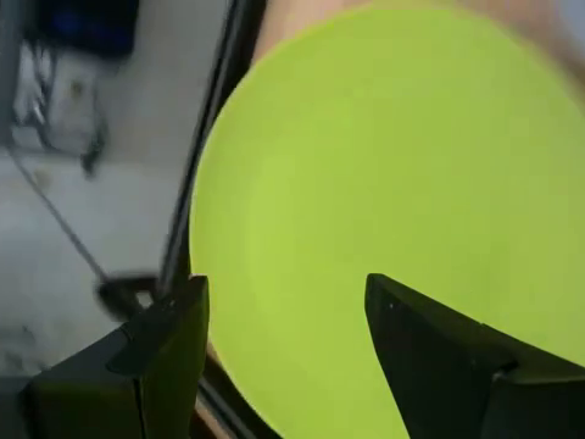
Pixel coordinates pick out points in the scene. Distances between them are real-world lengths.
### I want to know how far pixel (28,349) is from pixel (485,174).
About 356.4 cm, straight-line.

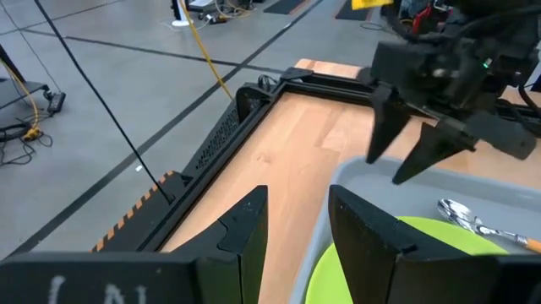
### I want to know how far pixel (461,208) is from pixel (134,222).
About 137.9 cm, straight-line.

